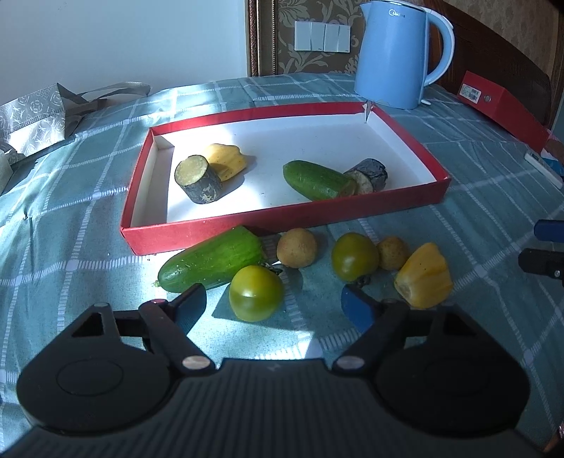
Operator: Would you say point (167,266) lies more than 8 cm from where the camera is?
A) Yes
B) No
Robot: A
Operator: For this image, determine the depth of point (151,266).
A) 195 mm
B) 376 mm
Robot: A
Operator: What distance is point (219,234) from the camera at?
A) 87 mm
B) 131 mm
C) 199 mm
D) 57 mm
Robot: C
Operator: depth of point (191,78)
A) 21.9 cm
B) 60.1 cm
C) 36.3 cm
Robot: B
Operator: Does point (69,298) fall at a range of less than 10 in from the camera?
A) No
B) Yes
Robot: B
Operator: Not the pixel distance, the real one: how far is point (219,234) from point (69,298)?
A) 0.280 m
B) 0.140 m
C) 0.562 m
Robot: B
